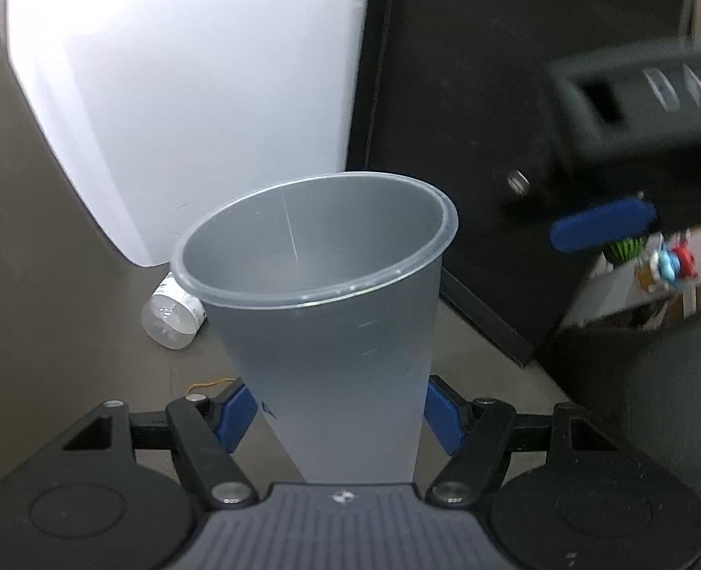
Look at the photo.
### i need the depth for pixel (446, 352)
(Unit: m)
~0.378m

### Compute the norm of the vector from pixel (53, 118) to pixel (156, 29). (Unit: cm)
~15.2cm

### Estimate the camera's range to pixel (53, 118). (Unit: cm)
~28.6cm

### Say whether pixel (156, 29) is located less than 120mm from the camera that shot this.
No

